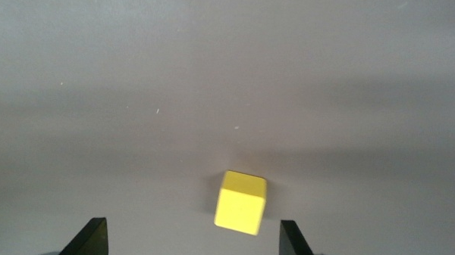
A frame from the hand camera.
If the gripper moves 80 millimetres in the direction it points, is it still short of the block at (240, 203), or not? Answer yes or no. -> yes
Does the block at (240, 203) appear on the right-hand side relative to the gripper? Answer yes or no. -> yes
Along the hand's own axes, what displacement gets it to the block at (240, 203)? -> 39 millimetres to the right, then 48 millimetres down, then 150 millimetres forward
